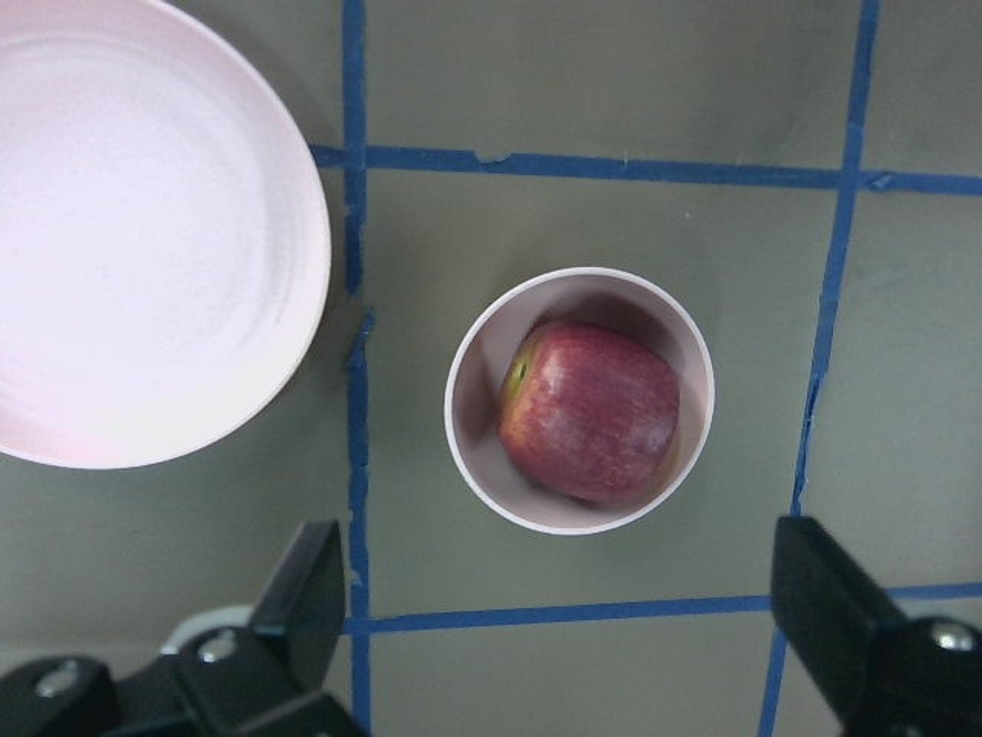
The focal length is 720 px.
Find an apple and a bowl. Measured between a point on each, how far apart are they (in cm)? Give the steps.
Apple: pixel (589, 412), depth ≈ 29.3 cm
Bowl: pixel (461, 444), depth ≈ 31.0 cm
Difference across the image ≈ 5.6 cm
Depth difference = 31.0 - 29.3 = 1.7 cm
Distance = √(difference across the image² + depth difference²) = √(5.6² + 1.7²) = 5.9 cm
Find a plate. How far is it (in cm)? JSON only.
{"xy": [138, 231], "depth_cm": 31.3}
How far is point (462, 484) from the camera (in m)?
0.370
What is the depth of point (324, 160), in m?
0.324
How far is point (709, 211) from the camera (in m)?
0.356
